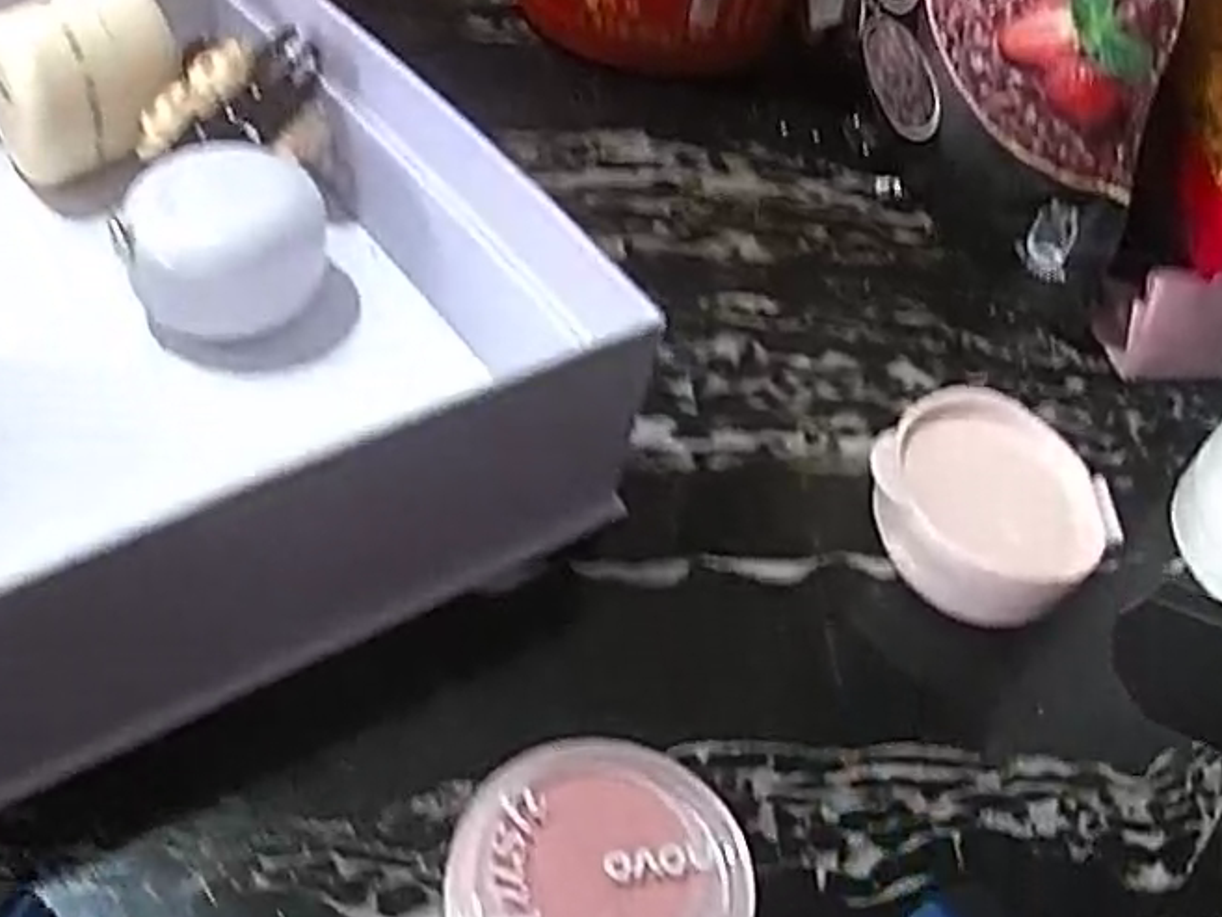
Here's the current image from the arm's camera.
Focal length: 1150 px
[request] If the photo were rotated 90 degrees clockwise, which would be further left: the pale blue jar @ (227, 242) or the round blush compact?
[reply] The round blush compact
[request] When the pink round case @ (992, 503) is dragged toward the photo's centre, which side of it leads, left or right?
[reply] Left
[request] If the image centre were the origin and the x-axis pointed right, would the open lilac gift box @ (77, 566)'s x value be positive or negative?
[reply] Negative
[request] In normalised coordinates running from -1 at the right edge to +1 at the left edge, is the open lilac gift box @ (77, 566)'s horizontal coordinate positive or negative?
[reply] Positive
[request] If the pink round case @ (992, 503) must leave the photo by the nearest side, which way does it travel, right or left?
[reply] Right
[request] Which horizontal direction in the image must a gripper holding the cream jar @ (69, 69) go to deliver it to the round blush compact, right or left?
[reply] Right
